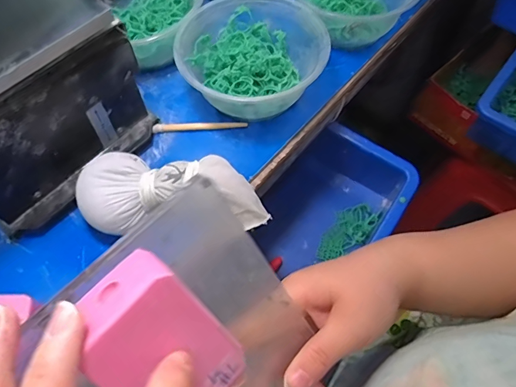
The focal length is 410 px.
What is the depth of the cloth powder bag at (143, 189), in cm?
32.9
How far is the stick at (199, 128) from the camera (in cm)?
38.7
